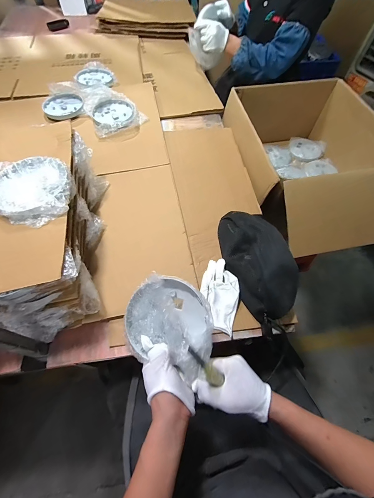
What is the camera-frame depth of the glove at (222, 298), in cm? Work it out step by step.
Edges: (211, 260), (231, 338)
Actual size across the view ≈ 18.0 cm
Size in the image = sqrt((231 - 211)^2 + (338 - 260)^2) = 81 px
Focal length ≈ 240 px
Depth = focal length * actual size / size in the image = 240 * 18.0 / 81 = 53.3 cm
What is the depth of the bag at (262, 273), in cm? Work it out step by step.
Edges: (227, 214), (277, 326)
Actual size across the view ≈ 28.1 cm
Size in the image = sqrt((277 - 227)^2 + (326 - 214)^2) = 123 px
Depth = focal length * actual size / size in the image = 240 * 28.1 / 123 = 54.8 cm
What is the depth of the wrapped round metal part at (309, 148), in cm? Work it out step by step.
Edges: (288, 147), (324, 153)
Actual size across the view ≈ 16.1 cm
Size in the image = sqrt((324 - 288)^2 + (153 - 147)^2) = 36 px
Depth = focal length * actual size / size in the image = 240 * 16.1 / 36 = 107.3 cm
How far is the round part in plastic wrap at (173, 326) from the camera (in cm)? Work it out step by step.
Edges: (188, 283), (188, 385)
Actual size across the view ≈ 16.8 cm
Size in the image = 385 - 283 = 102 px
Depth = focal length * actual size / size in the image = 240 * 16.8 / 102 = 39.5 cm
